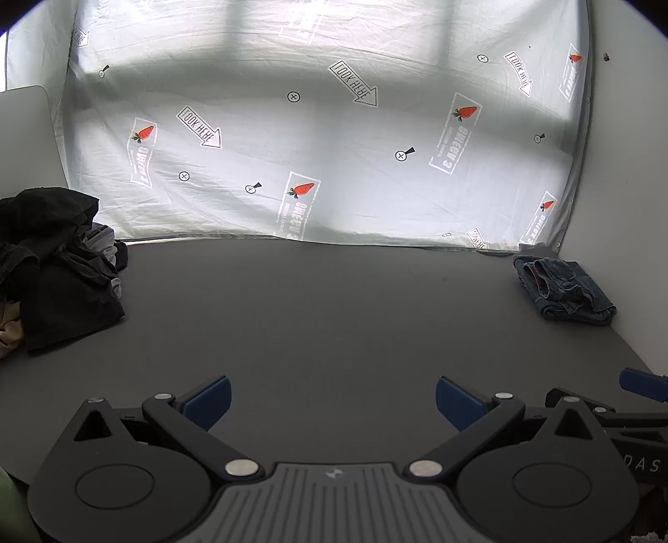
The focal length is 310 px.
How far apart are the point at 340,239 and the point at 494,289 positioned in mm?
454

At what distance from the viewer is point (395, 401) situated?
443 mm

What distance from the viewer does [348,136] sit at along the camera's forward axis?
2.257ft

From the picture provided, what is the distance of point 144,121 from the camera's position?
605mm

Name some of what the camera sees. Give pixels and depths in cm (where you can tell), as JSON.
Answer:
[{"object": "grey panel", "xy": [25, 138]}, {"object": "grey table", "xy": [326, 318], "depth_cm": 59.0}, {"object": "white printed sheet", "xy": [326, 159], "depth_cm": 72.0}, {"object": "white wall", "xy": [626, 188]}]

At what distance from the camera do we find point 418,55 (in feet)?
1.885

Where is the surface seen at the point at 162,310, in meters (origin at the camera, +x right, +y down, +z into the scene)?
(-0.342, 0.014, 0.546)

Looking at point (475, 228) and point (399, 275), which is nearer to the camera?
point (399, 275)

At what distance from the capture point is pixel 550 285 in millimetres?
657

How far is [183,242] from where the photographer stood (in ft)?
2.621

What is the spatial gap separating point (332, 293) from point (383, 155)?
386 millimetres

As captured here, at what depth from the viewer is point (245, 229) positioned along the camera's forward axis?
2.717ft

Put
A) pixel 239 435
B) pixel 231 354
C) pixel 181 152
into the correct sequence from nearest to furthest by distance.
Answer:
pixel 239 435 < pixel 231 354 < pixel 181 152

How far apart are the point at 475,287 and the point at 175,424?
0.801 meters

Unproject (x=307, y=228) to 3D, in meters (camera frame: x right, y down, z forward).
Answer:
(-0.076, -0.211, 0.847)

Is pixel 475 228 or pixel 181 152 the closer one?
pixel 181 152

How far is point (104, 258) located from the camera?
0.589 metres

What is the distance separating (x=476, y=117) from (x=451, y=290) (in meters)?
0.484
